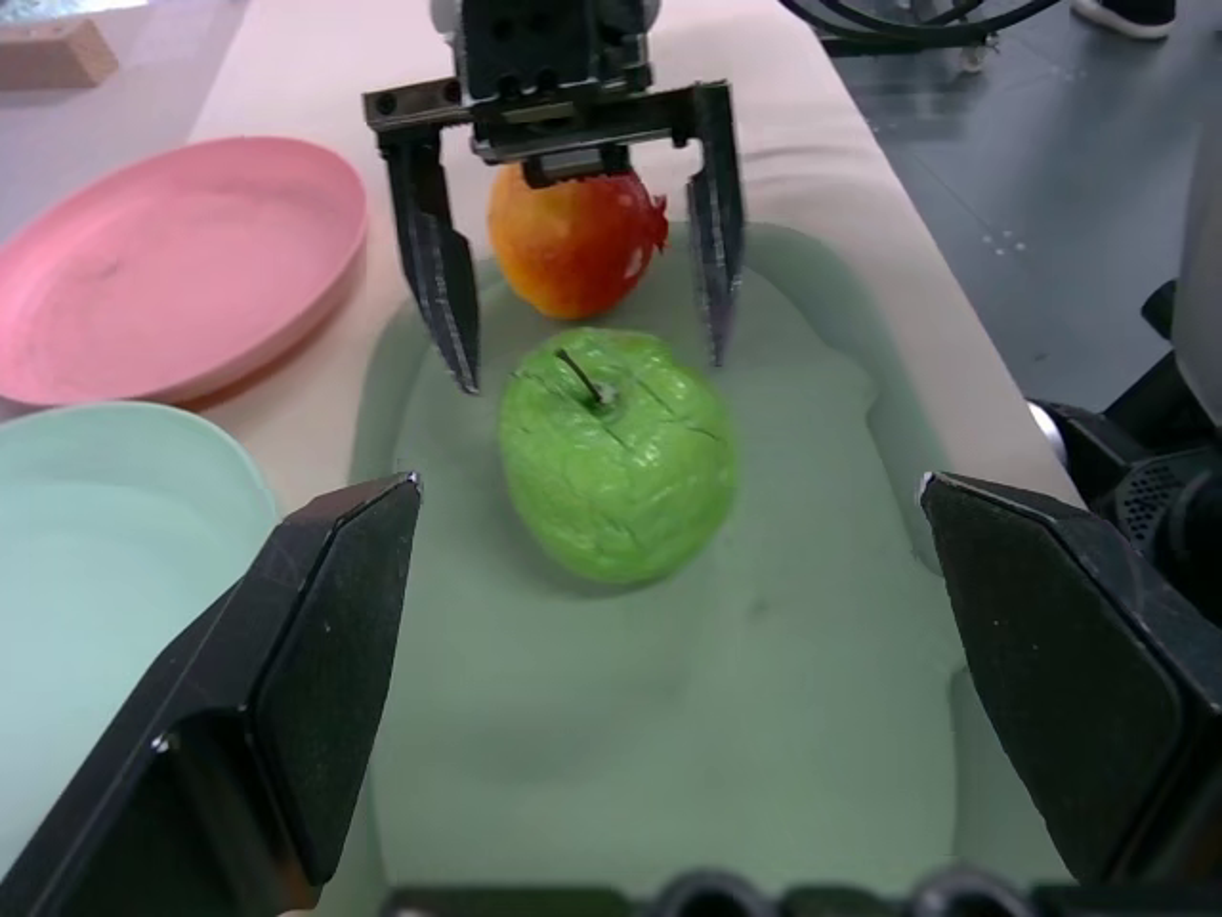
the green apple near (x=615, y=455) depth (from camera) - 19.4 centimetres.
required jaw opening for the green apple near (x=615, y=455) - 7.3 centimetres.
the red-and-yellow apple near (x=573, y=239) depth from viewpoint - 27.7 centimetres.
